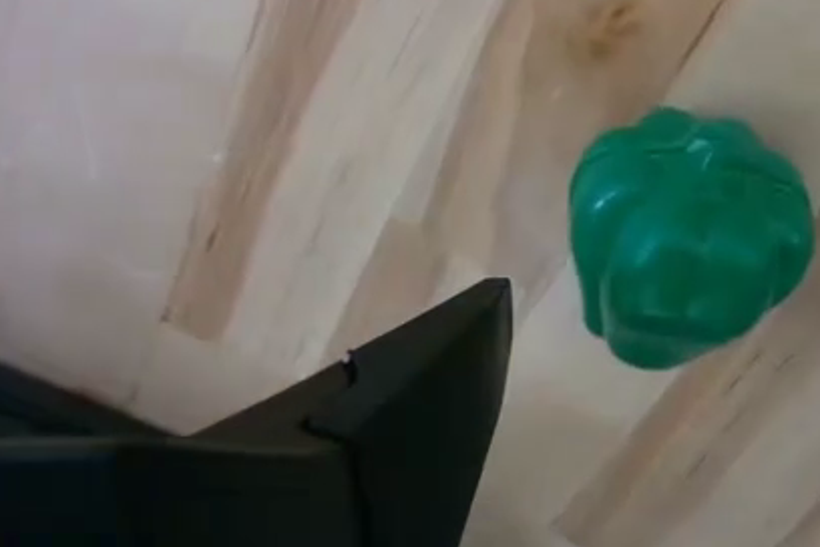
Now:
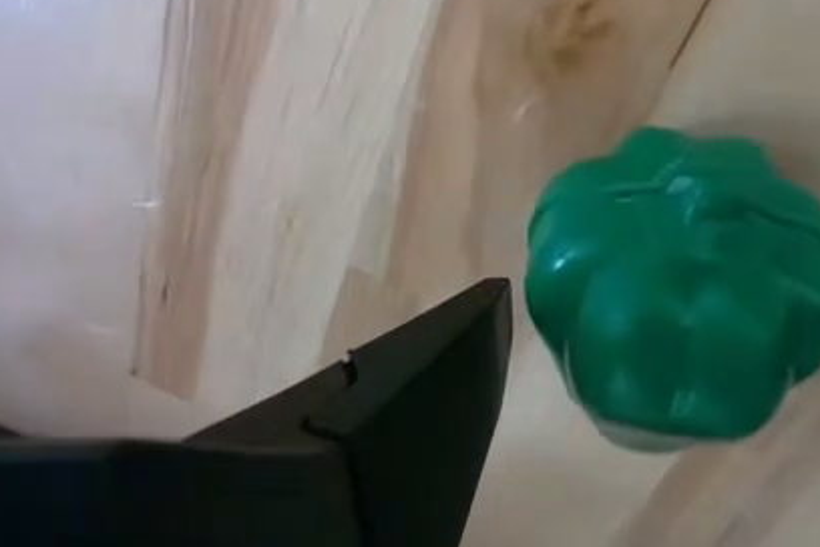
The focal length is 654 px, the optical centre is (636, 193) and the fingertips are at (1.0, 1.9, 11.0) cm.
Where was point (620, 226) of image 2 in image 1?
[650, 175]
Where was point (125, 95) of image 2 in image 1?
[209, 60]
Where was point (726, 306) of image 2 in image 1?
[730, 239]
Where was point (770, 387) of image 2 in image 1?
[758, 301]
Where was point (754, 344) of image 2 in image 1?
[750, 268]
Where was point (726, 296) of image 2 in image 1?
[731, 231]
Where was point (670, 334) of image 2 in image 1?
[685, 259]
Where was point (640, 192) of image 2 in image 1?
[665, 150]
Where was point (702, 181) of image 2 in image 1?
[715, 143]
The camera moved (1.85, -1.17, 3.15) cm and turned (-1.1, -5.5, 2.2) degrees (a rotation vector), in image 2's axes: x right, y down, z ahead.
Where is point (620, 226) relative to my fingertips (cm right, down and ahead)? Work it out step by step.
Same point in image 1: (650, 175)
Lens distortion: small
Without the rotation = (650, 175) rotated by (1.1, 5.5, -2.2) degrees = (712, 161)
Shift in x = 712 - 620 = 92 px
Pixels from centre = 712 - 636 = 76 px
Depth = (focal length * move right - pixels from centre * move ahead) / shift = (654 * 1.85 - 76 * 3.15) / 92 = (1209.9 - 239.4) / 92 = 970.5 / 92 = 10.5 cm
Right of the camera = (x - centre x) * depth / focal length = (620 - 636) * 10.5 / 654 = -0.3 cm
Down from the camera = (y - centre y) * depth / focal length = (226 - 193) * 10.5 / 654 = 0.5 cm
Offset = (right, down, depth) - fingertips = (-0.3, 0.5, 10.5) - (1.0, 1.9, 11.0) = (-1.3, -1.4, -0.5) cm
Is that point where the fingertips would close? maybe
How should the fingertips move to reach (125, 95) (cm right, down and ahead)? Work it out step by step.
Same point in image 1: (209, 60)
Lens distortion: small
Without the rotation = (209, 60) rotated by (1.1, 5.5, -2.2) degrees = (287, 69)
Shift in x = 287 - 125 = 162 px
Pixels from centre = 287 - 636 = -349 px
Depth = (focal length * move right - pixels from centre * move ahead) / shift = (654 * 1.85 - (-349) * 3.15) / 162 = (1209.9 - (-1099.35)) / 162 = 2309.25 / 162 = 14.3 cm
Right of the camera: about -11.4 cm
Down from the camera: about -2.2 cm
Offset = (right, down, depth) - fingertips = (-11.4, -2.2, 14.3) - (1.0, 1.9, 11.0) = (-12.4, -4.1, 3.3) cm
Is that point where the fingertips would close? no
